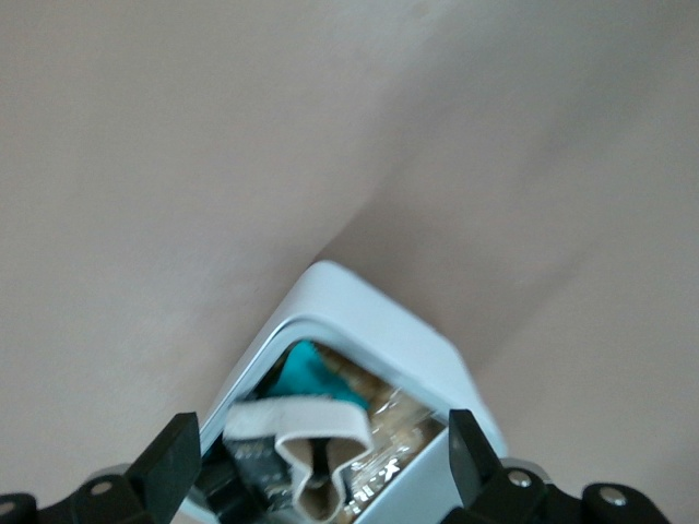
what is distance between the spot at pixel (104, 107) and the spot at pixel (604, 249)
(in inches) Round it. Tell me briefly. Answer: About 15 inches, straight-line.
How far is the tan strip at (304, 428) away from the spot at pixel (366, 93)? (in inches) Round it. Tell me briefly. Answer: About 9 inches, straight-line.
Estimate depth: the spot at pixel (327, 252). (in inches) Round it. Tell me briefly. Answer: I'd say 13 inches.
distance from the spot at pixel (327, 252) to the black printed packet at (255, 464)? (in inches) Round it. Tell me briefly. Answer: It comes to 6 inches.
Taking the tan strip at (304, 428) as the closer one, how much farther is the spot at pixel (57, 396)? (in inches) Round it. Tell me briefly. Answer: by 5 inches
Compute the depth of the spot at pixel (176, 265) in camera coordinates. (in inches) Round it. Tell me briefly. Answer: 13 inches.
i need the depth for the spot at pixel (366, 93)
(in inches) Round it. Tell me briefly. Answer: Roughly 11 inches from the viewpoint.
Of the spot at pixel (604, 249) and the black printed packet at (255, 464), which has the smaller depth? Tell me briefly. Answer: The black printed packet at (255, 464), it seems.
